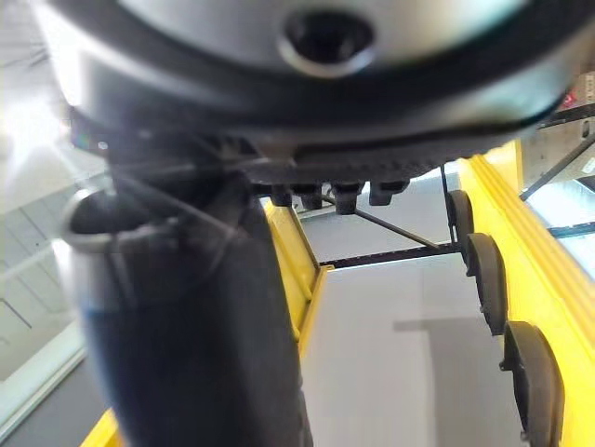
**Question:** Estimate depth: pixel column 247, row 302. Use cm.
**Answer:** 5.8cm

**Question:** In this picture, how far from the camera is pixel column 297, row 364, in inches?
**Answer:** 2.9in

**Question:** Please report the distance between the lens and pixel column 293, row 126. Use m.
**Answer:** 0.051m

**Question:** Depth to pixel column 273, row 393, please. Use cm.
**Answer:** 6.1cm

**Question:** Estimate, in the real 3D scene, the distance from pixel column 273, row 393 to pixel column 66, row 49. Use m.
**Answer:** 0.095m

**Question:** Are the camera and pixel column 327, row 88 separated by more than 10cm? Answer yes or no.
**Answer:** No

